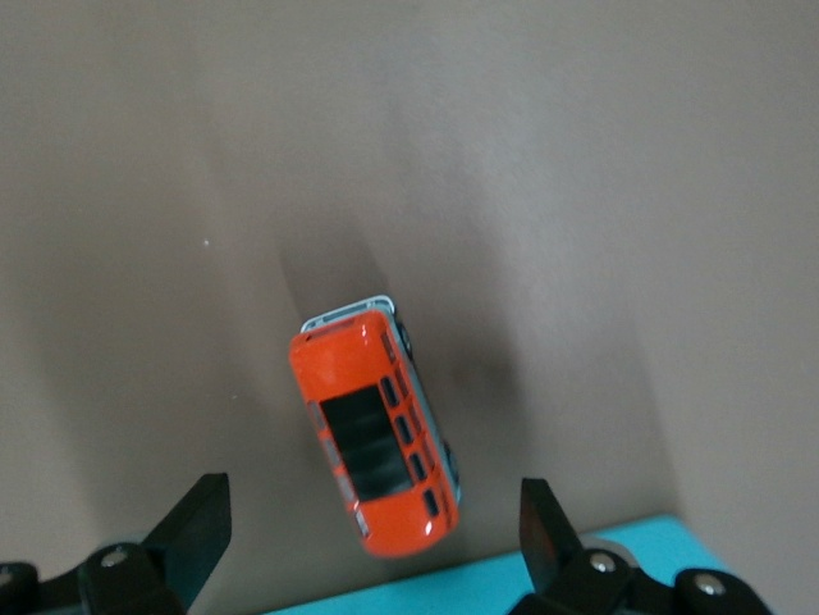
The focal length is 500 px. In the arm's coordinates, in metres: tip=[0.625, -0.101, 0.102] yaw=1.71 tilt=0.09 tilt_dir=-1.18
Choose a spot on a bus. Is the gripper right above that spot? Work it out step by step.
Bus: pixel (378, 436)
Going straight down, the gripper lands at: (396, 433)
Error right in the picture ≈ -0.008 m
Error up in the picture ≈ -0.001 m
Picture right, in the arm's axes = (cos(yaw), sin(yaw)) = (cos(1.71), sin(1.71)) = (-0.139, 0.990)
Picture up, in the arm's axes = (-sin(yaw), cos(yaw)) = (-0.990, -0.139)
Move = error right × picture right + error up × picture up = -0.008 × (-0.139, 0.990) + (-0.001) × (-0.990, -0.139) = (0.002, -0.008) m
Goal = tip + move = (0.625, -0.101) + (0.002, -0.008) = (0.627, -0.109) m
Length of the move = √(0.002² + (-0.008)²) = 0.008 m
Lined up (within 0.02 m)? 0.008 < 0.02, so yes
